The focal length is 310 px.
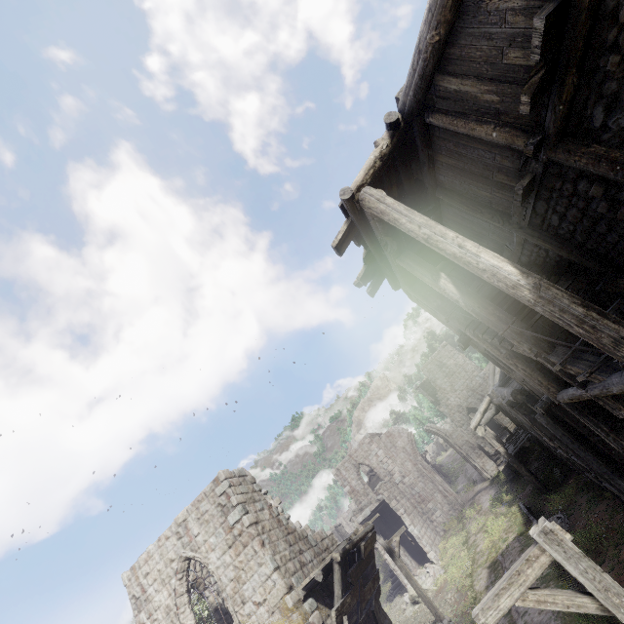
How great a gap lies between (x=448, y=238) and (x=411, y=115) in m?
3.10

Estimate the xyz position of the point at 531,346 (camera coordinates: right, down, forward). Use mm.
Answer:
(4355, 686, 6180)

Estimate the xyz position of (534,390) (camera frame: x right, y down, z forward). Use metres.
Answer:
(6.73, 2.37, 9.43)

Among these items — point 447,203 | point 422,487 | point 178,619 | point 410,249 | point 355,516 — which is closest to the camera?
point 447,203

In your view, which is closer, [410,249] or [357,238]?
[357,238]

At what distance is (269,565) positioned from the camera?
35.9 feet

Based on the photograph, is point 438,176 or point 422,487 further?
point 422,487

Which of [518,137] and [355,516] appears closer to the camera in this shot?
[518,137]

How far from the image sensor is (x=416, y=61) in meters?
5.31

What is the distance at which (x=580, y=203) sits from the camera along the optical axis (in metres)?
5.41

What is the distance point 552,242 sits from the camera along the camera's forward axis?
6652 millimetres

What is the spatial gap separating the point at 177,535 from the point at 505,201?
53.1ft

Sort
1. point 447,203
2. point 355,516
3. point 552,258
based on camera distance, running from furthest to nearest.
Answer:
point 355,516, point 447,203, point 552,258

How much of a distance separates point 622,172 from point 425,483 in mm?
32945

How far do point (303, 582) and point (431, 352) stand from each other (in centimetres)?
7386

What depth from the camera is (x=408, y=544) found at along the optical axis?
29.3 m

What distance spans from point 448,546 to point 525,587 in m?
26.5

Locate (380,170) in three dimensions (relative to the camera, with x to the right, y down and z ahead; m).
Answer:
(1.48, -3.05, 6.70)

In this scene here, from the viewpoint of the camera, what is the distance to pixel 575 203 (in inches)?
216

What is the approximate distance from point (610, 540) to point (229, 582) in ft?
44.8

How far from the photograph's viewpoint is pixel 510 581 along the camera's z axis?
386cm

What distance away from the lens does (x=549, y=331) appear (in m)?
8.09

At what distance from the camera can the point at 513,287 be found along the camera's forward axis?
4617 mm
